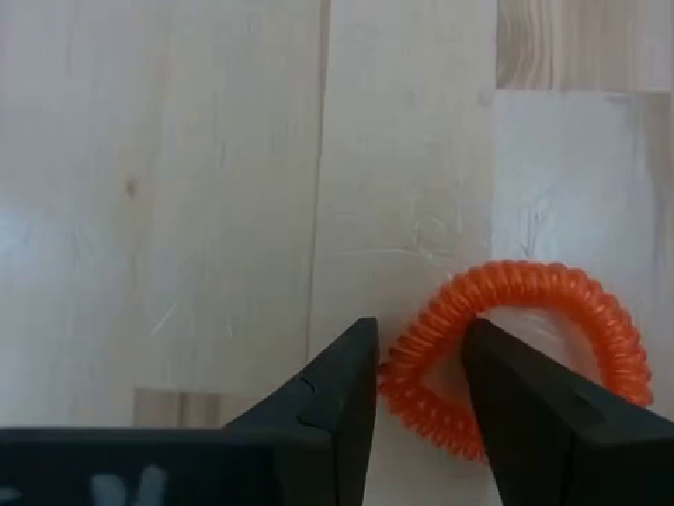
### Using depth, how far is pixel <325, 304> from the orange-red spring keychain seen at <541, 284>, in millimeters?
45

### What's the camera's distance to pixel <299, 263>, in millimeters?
102

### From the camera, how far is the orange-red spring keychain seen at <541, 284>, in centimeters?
9

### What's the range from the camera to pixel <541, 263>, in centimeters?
9

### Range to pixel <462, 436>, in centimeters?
9

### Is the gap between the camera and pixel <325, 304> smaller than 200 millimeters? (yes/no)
Yes

